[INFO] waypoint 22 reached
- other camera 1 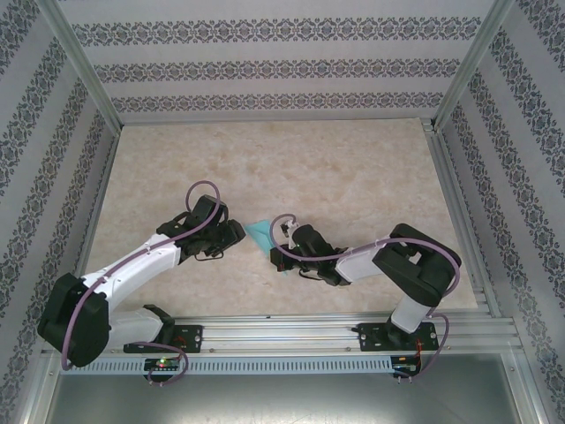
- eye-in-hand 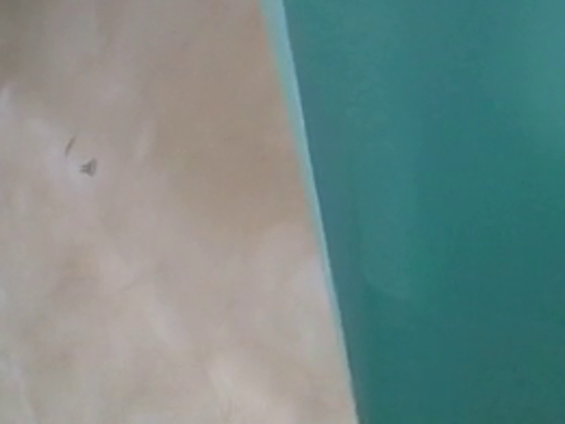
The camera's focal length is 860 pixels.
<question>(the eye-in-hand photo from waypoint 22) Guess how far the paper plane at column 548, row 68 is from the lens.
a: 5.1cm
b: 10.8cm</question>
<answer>b</answer>
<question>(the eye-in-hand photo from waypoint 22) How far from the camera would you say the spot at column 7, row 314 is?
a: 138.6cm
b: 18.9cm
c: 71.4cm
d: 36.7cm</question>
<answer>b</answer>
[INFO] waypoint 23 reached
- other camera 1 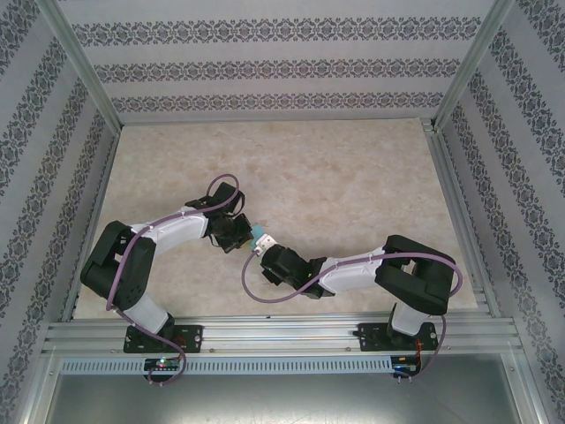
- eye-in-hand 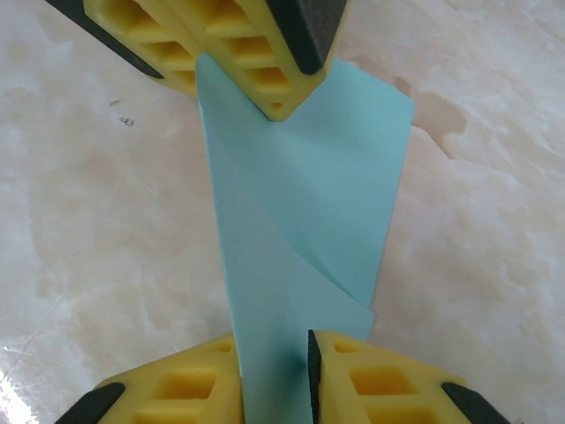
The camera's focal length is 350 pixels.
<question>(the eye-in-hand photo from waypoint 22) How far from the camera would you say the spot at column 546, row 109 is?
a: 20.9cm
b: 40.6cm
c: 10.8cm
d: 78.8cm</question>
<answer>c</answer>
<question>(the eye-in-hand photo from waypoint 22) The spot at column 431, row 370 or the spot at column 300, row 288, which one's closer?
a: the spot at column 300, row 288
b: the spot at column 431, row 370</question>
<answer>b</answer>
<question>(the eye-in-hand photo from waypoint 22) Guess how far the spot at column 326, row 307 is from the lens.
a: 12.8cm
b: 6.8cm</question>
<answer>a</answer>
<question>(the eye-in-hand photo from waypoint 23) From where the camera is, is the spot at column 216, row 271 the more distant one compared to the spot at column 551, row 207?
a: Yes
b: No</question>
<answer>b</answer>
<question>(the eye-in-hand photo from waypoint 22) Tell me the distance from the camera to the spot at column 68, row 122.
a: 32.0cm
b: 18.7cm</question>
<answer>b</answer>
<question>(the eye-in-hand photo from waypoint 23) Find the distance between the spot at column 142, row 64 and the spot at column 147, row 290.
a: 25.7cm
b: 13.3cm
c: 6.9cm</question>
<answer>c</answer>
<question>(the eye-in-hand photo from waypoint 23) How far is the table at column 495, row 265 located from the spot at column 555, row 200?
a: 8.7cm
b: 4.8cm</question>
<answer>b</answer>
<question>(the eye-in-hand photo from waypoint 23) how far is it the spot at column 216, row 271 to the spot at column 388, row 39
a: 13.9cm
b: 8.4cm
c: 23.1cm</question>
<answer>a</answer>
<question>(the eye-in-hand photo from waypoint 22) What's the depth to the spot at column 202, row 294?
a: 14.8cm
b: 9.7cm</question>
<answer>a</answer>
